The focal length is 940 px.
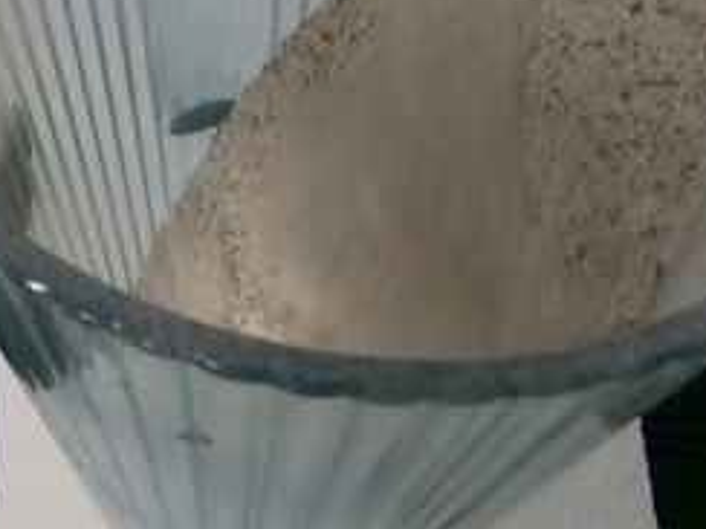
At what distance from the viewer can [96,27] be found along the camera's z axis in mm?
124

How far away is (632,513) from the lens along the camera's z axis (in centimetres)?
44.5

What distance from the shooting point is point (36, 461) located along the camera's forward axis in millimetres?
550

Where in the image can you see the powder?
(502,82)

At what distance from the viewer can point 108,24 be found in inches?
4.95
